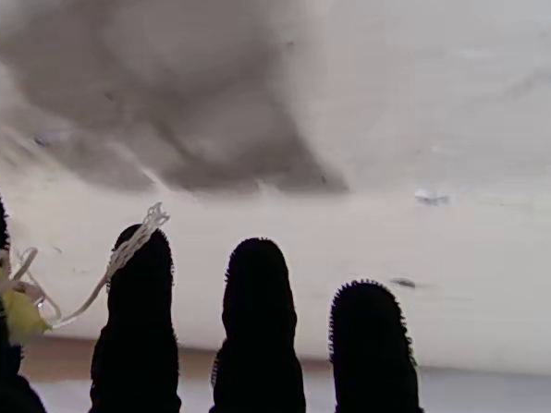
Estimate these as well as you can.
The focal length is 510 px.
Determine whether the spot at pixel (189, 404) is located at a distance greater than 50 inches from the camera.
No
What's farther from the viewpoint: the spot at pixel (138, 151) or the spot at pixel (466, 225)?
The spot at pixel (466, 225)
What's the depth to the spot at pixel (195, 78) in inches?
Approx. 4.4 inches
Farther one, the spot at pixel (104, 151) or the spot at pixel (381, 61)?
The spot at pixel (104, 151)
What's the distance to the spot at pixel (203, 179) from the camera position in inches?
Approx. 6.2 inches
